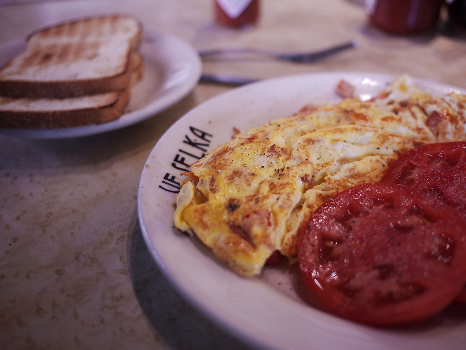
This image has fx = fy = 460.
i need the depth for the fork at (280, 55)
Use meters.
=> 0.467
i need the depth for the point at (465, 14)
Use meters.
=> 0.490
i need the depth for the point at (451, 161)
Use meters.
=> 0.273
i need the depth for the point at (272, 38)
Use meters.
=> 0.525
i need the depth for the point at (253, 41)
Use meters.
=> 0.519
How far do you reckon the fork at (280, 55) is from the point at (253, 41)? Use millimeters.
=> 65
